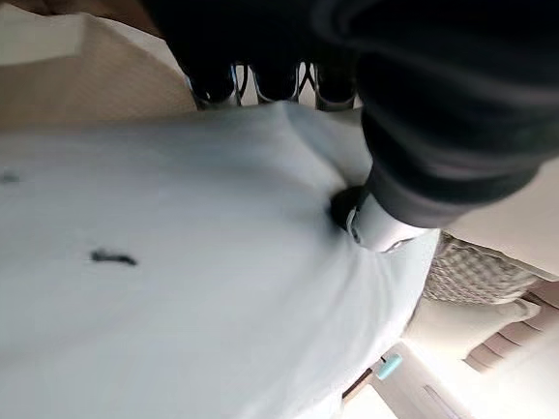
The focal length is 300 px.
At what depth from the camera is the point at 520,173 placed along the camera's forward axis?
8.3 cm

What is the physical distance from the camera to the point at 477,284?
0.884 meters

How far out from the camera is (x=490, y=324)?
40.77 inches

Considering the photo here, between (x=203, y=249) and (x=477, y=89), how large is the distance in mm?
110

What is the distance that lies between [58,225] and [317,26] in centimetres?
11.5

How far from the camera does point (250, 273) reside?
0.449 ft

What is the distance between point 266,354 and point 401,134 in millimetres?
108

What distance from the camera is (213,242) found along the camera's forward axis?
0.443ft

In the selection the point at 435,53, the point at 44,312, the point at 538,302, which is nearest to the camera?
the point at 435,53

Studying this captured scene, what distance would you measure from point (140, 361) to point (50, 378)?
0.028 metres

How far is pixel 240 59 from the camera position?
14.4 cm

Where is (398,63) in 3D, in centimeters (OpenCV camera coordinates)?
(2.7, -3.3, 7.1)

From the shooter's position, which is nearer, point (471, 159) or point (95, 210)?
point (471, 159)

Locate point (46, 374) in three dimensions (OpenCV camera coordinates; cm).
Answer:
(-8.1, 5.7, 10.4)

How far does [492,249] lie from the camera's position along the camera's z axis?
2.715ft

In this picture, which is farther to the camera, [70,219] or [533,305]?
[533,305]

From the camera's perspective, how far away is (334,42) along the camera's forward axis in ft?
0.250
